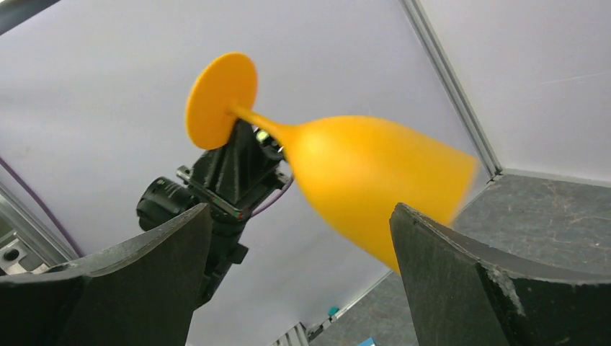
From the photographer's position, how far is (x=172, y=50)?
0.671m

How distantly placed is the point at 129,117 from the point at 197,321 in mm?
513

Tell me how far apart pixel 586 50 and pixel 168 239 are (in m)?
0.746

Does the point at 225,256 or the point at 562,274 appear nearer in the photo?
the point at 562,274

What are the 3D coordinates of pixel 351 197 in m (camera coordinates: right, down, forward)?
(0.025, 0.012, 0.167)

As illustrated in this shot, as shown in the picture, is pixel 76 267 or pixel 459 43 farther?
pixel 459 43

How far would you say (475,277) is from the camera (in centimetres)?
7.6

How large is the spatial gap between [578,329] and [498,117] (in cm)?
89.6

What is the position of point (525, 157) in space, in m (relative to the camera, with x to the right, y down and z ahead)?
(0.580, -0.043, 0.809)

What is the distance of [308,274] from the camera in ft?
2.734

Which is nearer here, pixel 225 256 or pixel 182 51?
pixel 225 256

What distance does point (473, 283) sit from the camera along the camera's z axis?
0.252 feet

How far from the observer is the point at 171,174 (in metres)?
0.705

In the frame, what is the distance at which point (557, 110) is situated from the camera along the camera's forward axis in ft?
2.165

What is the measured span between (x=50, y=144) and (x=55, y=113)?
0.065m

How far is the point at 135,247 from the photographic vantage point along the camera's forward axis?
91 mm

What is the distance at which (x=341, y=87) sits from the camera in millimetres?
784
